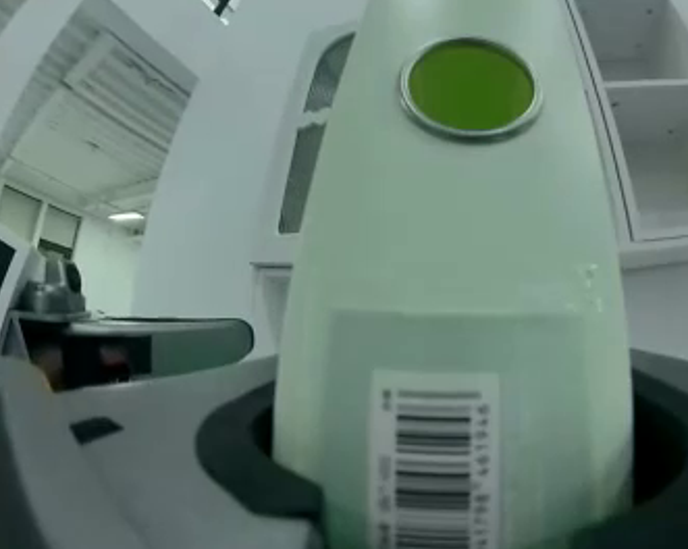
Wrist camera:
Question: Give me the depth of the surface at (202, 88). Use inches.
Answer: The camera is 60.3 in from the surface at (202, 88).

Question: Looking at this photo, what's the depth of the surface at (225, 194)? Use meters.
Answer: That's 1.178 m.

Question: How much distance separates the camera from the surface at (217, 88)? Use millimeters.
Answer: Estimated at 1445 mm.

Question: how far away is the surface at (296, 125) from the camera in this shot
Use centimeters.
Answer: Approximately 68.1 cm.

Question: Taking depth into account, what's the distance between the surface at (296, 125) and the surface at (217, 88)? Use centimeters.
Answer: About 109.7 cm, straight-line.

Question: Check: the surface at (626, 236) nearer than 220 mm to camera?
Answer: no

